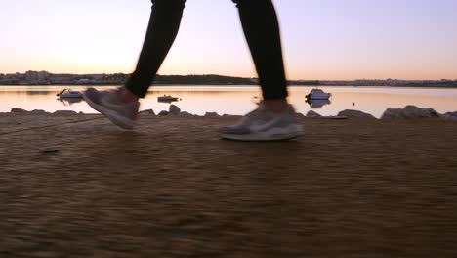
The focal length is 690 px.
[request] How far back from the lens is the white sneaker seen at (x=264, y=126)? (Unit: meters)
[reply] Somewhere near 2.366 meters.
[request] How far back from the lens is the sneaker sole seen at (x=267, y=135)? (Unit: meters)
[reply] Somewhere near 2.359 meters.
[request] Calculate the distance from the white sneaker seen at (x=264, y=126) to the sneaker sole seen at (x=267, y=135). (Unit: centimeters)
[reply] Somewhere around 3.2 centimeters.
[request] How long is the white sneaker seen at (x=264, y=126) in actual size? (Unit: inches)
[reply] close to 11.2 inches
